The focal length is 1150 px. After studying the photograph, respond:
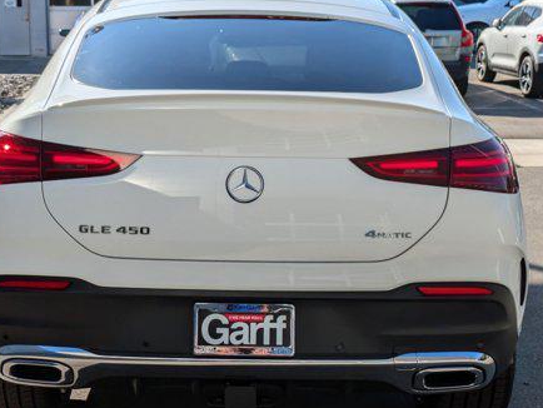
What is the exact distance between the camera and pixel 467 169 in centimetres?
377

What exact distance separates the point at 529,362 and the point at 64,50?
8.38ft

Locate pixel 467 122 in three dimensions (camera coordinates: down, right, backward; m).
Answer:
(-0.27, 0.66, -3.85)

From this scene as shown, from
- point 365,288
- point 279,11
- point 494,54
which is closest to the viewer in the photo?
point 365,288

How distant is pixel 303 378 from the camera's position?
371 cm

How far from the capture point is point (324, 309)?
3656mm

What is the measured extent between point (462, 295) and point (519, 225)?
35 centimetres

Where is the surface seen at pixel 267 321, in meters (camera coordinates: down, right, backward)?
(0.37, -0.01, -3.66)

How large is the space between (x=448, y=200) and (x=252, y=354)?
2.64 ft

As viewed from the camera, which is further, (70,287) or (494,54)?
(494,54)

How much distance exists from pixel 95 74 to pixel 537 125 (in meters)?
12.4

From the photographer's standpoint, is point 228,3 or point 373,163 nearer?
point 373,163

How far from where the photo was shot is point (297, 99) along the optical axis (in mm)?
3733

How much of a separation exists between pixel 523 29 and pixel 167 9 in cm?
1583

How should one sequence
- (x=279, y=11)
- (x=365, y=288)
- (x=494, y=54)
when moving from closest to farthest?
(x=365, y=288)
(x=279, y=11)
(x=494, y=54)

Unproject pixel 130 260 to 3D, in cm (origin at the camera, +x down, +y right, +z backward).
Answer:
(18, -45, -364)

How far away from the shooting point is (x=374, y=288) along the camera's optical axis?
3665 millimetres

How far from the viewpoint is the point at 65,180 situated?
12.0 ft

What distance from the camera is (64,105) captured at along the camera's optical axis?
3.74 m

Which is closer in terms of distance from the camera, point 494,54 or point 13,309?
point 13,309

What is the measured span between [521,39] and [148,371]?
1713 cm

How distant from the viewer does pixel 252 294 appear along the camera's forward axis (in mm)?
3640

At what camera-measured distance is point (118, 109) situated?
12.1 ft
